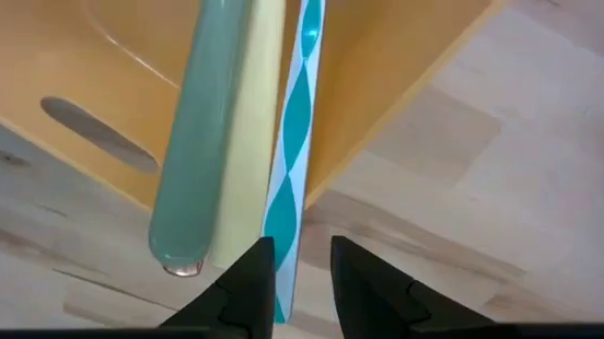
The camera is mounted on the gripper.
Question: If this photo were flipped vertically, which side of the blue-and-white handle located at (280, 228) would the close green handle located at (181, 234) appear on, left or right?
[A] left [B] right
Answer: [A] left

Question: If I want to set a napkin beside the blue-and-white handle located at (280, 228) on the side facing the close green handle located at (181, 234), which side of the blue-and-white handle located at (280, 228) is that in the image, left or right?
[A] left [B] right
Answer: [A] left

